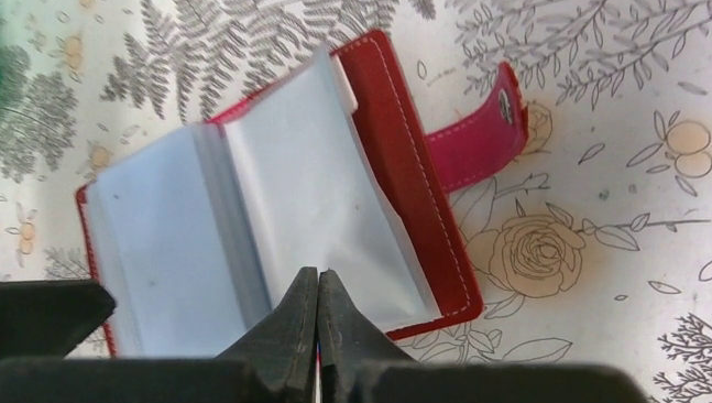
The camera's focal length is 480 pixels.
If you stretched a string from the spot at (127, 350) straight to the spot at (362, 90), how long would it be?
A. 7 cm
B. 14 cm
B.
depth from camera for the spot at (609, 106)
A. 10 cm
B. 15 cm
B.
Need to know the nearer one: the spot at (671, 339) or the spot at (362, 90).
A. the spot at (362, 90)
B. the spot at (671, 339)
B.
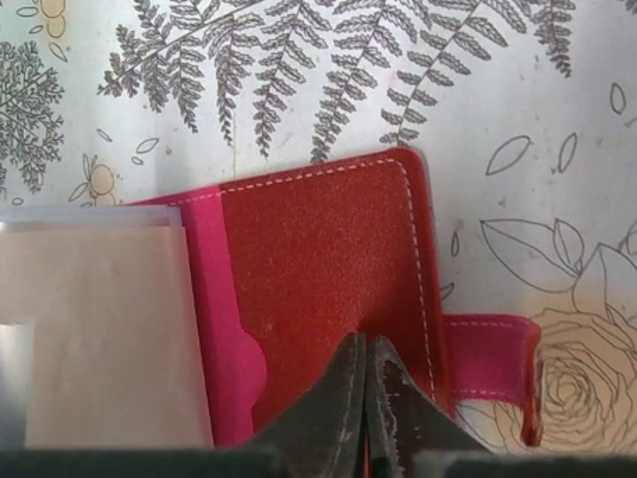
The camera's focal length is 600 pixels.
If you stretched a string from the spot at (14, 98) straight to the spot at (105, 127), how long would it be?
A. 4 cm
B. 2 cm
C. 3 cm
A.
depth from camera for the spot at (105, 127)
A. 20 cm
B. 14 cm
A.
Need to know the nearer one: the spot at (14, 98) or the spot at (558, 135).
A. the spot at (558, 135)
B. the spot at (14, 98)
A.
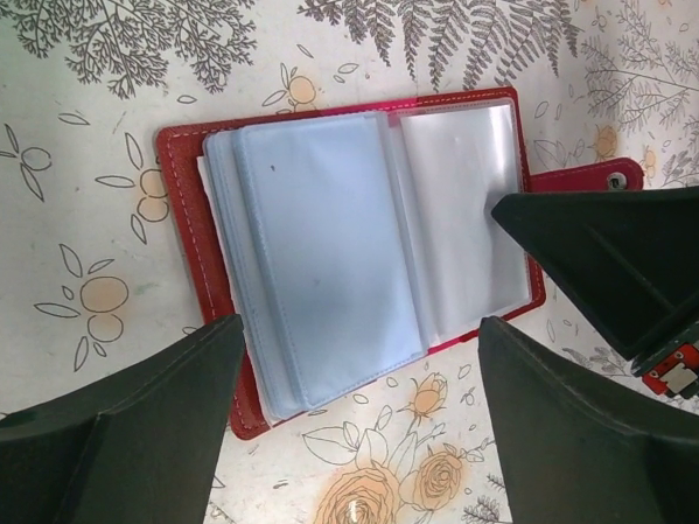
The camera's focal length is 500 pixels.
If you stretched a string from the spot at (663, 339) straight to the spot at (193, 299), how long would it be?
A. 16 cm
B. 11 cm
A.
depth from camera for the spot at (193, 299)
A. 16 cm
B. 120 cm
C. 62 cm
D. 32 cm
A.
Need to know the nearer one: the spot at (361, 173) or the spot at (633, 55).
A. the spot at (361, 173)
B. the spot at (633, 55)
A.
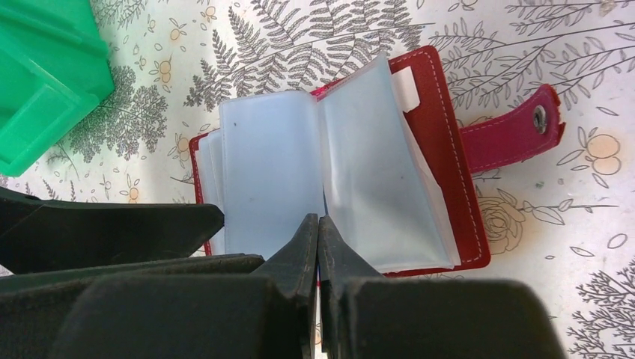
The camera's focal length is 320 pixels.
If you stretched a string from the spot at (90, 322) straight to the spot at (173, 215), how long would it be?
A. 23 cm
B. 8 cm
C. 4 cm
D. 13 cm
D.
depth from camera for the spot at (145, 22)
A. 99 cm
B. 62 cm
C. 24 cm
D. 39 cm
C.
Need to know the nearer one: the spot at (173, 215) or the spot at (349, 277).
A. the spot at (173, 215)
B. the spot at (349, 277)
B.
